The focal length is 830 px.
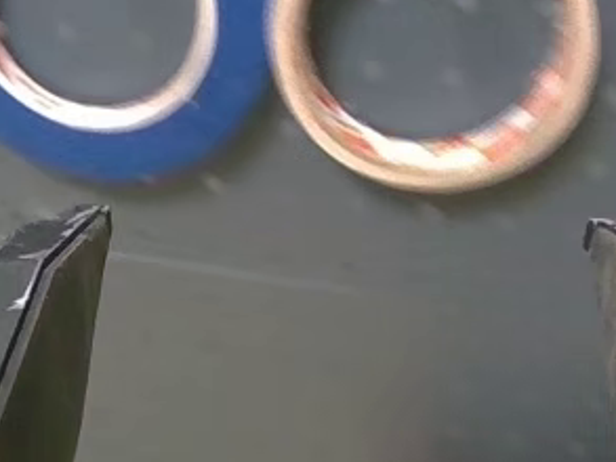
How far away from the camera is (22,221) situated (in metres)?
0.309

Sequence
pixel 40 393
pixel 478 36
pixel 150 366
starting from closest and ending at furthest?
pixel 40 393
pixel 478 36
pixel 150 366

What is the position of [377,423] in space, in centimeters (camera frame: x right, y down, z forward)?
(2.7, 7.7, 33.8)

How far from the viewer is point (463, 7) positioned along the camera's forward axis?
24.2 cm

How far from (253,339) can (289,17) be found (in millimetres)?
136

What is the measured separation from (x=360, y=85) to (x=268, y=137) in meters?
0.037

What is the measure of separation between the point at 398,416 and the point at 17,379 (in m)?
0.263

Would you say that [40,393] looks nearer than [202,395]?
Yes

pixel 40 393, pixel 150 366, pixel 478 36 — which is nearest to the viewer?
pixel 40 393

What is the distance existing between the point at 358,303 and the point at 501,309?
5.1cm

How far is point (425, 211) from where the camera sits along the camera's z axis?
28.3 centimetres

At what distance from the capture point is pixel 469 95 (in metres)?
0.257

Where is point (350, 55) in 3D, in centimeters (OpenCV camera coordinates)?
(1.2, -5.4, 25.3)

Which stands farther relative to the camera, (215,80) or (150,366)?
(150,366)

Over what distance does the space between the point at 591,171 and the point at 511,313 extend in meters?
0.062

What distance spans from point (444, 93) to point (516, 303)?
0.086 m

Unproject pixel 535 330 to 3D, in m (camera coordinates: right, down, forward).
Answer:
(0.082, 0.036, 0.304)

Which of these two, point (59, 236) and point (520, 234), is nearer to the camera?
point (59, 236)

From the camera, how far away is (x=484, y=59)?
25.0cm

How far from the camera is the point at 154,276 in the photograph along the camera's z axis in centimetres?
31.4

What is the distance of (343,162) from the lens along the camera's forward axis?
259mm

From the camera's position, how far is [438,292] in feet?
0.987

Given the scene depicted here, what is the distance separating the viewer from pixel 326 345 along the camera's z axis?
320 mm
